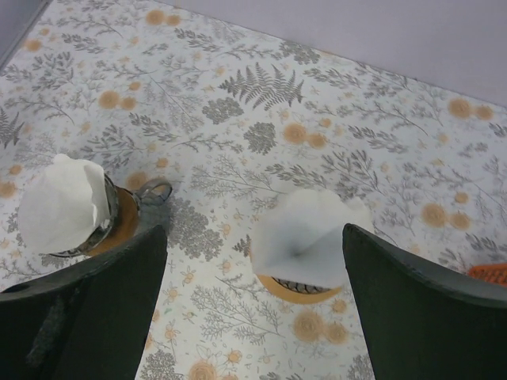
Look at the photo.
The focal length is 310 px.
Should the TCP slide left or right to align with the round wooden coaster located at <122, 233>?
left
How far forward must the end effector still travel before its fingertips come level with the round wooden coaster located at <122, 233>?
13.6 cm
